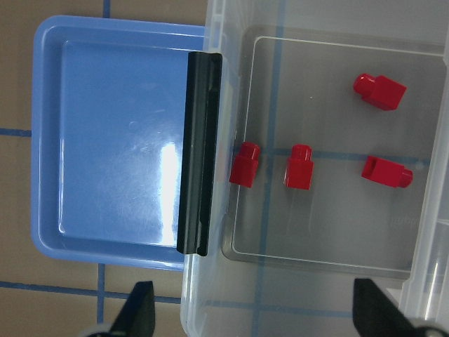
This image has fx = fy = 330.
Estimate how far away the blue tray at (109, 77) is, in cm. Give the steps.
Real span ≈ 32.8 cm
Edge pixels: (99, 262), (120, 20)
Span in pixels = √((120 - 99)² + (262 - 20)²) = 243 px
Distance = focal length × real span / span in pixels = 330 × 32.8 / 243 = 44.5 cm
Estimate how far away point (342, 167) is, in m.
0.452
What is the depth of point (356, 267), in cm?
46.8
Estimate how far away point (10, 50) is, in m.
0.452
